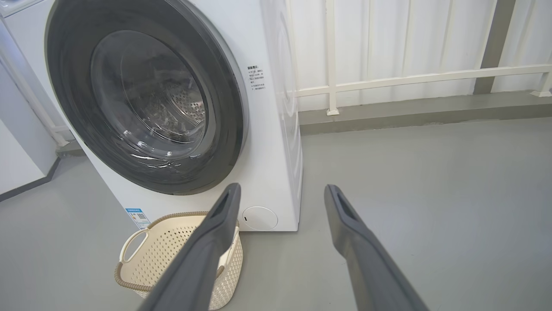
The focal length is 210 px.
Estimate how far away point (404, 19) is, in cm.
102.6
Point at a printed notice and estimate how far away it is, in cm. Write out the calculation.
Pixel: (255, 72)
Endpoints: (254, 65), (257, 89)
Size in pixels = sqrt((257 - 254)^2 + (89 - 65)^2) = 24 px
Actual size: about 4.6 cm
Depth = focal length * actual size / size in pixels = 210 * 4.6 / 24 = 40.2 cm
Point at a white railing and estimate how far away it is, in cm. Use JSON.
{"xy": [332, 89], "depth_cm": 115.4}
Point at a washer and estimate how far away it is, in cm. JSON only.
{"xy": [164, 72], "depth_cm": 48.5}
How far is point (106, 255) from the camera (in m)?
0.705
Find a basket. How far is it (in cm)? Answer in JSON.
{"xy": [139, 271], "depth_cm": 53.5}
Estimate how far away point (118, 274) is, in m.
0.477
